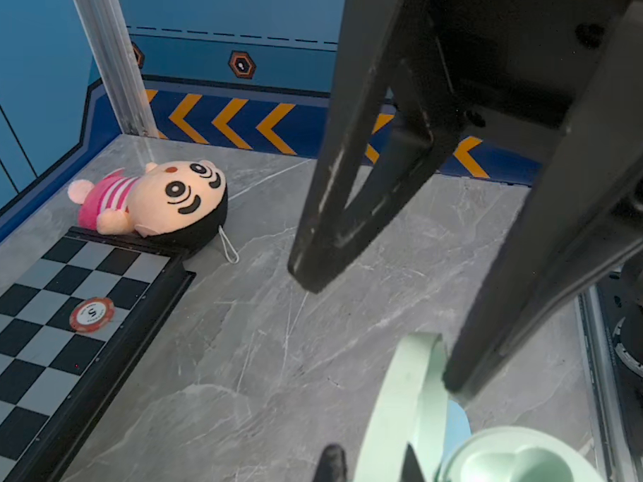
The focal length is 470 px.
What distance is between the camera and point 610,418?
0.42m

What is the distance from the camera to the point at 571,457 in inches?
4.45

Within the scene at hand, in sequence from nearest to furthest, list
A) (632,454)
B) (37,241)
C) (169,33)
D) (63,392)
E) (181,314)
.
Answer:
(632,454)
(63,392)
(181,314)
(37,241)
(169,33)

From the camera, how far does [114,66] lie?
790 mm

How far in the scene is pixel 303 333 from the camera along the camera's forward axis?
0.51m

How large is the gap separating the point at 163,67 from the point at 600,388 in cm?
74.9

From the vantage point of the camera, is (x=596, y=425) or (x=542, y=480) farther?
(x=596, y=425)

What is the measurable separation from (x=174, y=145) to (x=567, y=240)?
771 mm

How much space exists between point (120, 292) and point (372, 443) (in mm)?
484

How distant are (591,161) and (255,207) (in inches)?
23.44

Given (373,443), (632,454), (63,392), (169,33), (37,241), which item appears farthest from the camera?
(169,33)

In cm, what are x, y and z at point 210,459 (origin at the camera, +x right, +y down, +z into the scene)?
(-9.2, 17.2, 43.4)

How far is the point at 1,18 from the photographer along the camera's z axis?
627 millimetres

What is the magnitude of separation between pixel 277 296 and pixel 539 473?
45.0 centimetres

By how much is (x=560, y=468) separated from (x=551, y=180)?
0.219 feet

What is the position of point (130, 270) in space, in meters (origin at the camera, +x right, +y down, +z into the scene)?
(-0.204, 0.027, 0.546)

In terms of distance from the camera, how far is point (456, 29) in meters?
0.13

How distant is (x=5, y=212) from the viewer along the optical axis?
687mm

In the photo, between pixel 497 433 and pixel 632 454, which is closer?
pixel 497 433

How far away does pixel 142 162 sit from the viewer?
0.76 metres

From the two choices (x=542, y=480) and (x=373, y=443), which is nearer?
(x=373, y=443)

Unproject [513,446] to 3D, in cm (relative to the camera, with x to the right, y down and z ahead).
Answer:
(4.9, 4.8, 11.9)

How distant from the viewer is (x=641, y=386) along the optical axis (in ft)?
1.41
